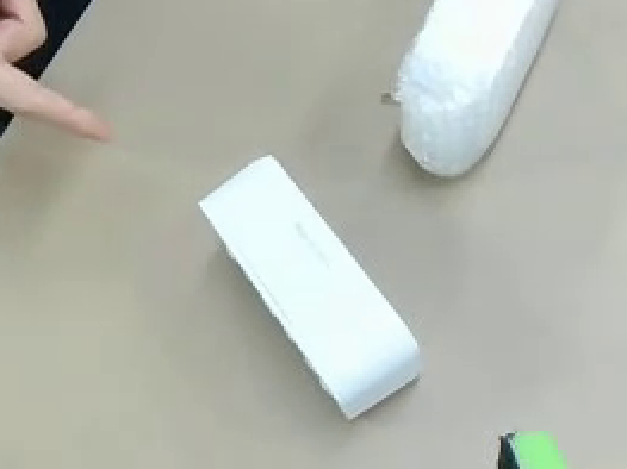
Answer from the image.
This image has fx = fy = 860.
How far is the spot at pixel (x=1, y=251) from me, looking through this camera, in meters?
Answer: 0.528 meters
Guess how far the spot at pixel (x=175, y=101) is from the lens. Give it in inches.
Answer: 21.8 inches
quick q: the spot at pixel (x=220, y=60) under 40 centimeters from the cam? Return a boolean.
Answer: False
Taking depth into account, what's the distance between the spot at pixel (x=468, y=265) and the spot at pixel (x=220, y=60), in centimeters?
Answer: 21.4 centimeters
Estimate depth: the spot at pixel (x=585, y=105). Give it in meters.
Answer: 0.512 meters
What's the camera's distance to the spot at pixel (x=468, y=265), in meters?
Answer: 0.484 meters
